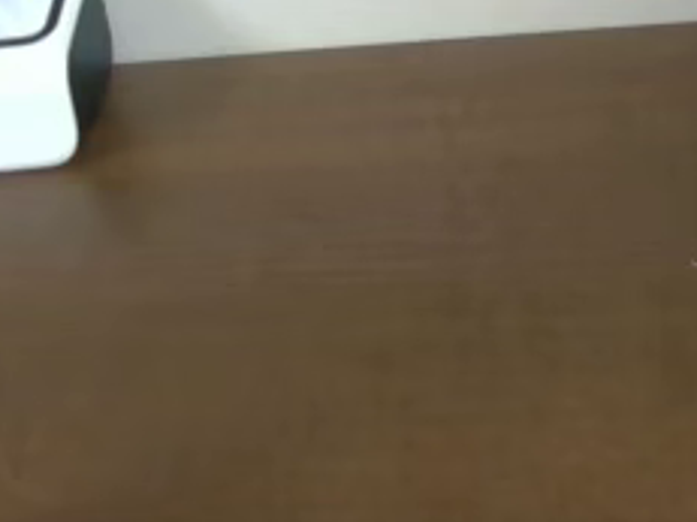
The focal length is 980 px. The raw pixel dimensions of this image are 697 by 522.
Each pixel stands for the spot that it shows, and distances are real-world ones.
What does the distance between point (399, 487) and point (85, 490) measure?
10.7cm

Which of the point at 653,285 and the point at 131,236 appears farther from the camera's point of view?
the point at 131,236

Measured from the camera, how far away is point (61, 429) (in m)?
0.37

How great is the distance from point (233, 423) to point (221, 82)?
0.30 metres

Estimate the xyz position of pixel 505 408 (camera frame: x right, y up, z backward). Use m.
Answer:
(0.056, -0.051, -0.350)

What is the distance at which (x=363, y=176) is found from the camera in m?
0.49

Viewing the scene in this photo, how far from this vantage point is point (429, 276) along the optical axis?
1.377 ft

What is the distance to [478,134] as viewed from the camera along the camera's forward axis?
51.4 centimetres

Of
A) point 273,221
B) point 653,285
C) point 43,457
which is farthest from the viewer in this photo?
point 273,221

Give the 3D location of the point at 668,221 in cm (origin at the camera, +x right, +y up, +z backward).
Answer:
(14.3, 1.8, -42.8)

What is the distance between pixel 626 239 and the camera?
0.42 metres

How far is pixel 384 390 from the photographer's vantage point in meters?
0.37

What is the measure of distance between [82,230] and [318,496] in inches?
8.54

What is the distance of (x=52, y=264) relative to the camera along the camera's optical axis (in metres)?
0.47

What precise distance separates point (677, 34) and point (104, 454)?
1.390 feet

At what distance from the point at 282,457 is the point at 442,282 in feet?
0.36

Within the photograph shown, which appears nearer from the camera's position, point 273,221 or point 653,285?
point 653,285

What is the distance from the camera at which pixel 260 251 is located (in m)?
0.45

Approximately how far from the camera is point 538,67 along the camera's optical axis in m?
0.57

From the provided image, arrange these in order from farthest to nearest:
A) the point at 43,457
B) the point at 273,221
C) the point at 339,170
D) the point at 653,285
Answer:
the point at 339,170 > the point at 273,221 > the point at 653,285 > the point at 43,457

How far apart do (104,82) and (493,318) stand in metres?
0.33

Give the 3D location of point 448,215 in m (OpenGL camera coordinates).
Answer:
(0.047, 0.022, -0.455)

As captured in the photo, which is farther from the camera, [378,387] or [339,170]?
[339,170]
